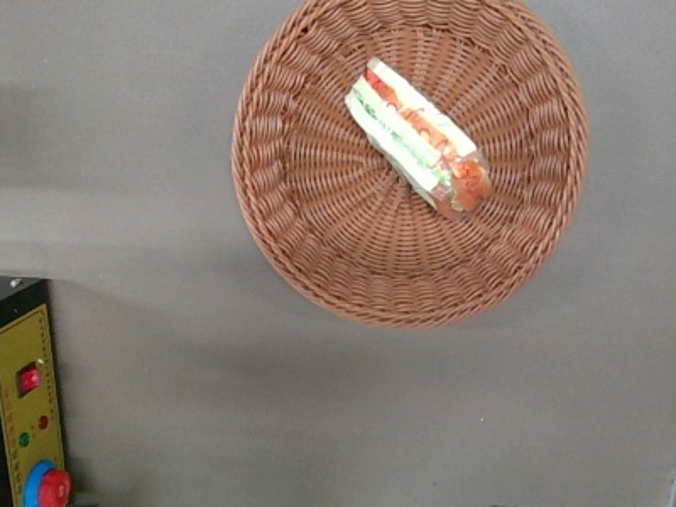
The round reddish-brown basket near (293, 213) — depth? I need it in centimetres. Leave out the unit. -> 59.7
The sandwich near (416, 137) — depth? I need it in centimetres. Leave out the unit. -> 48.8
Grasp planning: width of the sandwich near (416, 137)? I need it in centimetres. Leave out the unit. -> 5.2
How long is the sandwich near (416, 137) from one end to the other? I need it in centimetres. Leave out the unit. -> 14.4
